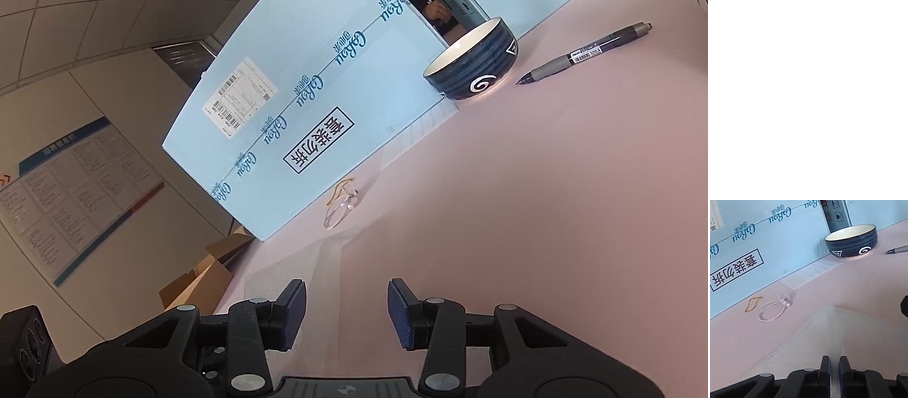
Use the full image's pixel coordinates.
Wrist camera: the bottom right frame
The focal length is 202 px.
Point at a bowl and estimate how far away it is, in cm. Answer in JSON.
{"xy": [851, 240], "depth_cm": 37.3}
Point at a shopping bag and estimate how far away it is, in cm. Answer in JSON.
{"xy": [810, 337], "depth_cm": 23.9}
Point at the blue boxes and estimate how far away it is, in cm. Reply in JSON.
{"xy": [724, 245], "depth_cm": 35.9}
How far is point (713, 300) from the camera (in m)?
0.387
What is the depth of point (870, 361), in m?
0.185
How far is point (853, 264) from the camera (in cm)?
39.2
